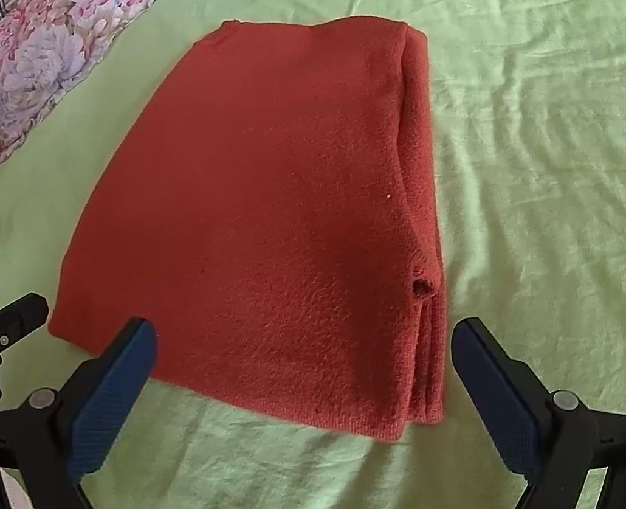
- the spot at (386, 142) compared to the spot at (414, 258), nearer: The spot at (414, 258)
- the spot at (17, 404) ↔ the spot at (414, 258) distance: 32 cm
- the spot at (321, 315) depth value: 16 cm
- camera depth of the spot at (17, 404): 22 cm
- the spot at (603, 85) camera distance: 20 cm
